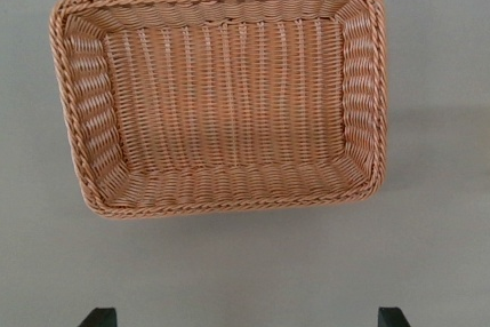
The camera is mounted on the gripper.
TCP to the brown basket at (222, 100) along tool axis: 37.5 centimeters.
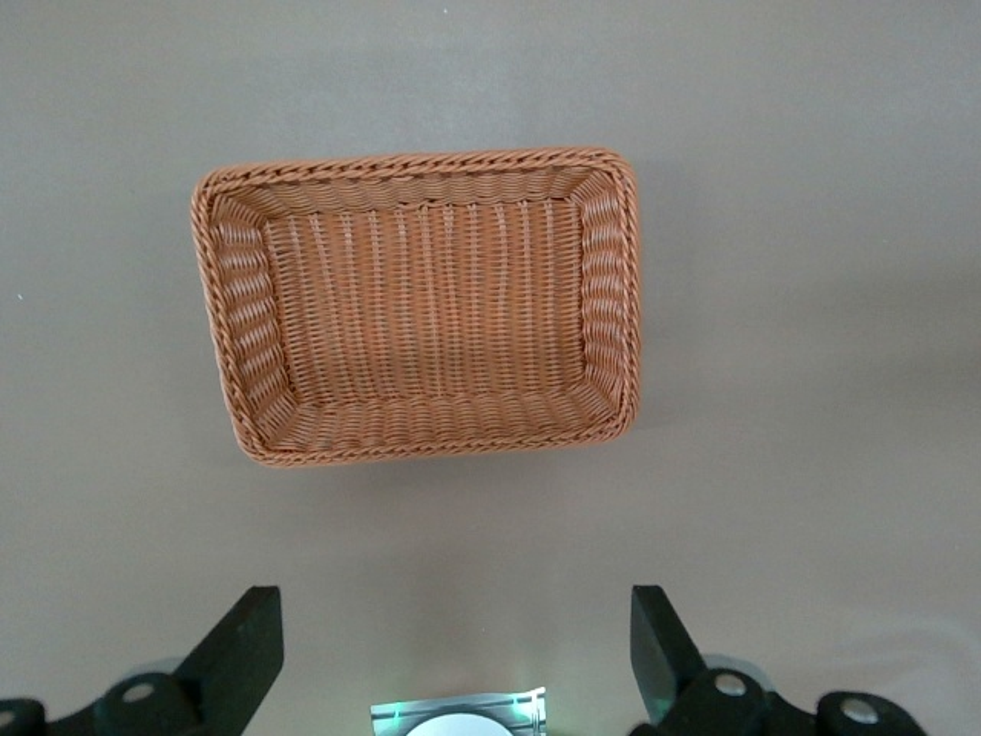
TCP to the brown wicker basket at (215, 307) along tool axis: 30.3 centimeters.
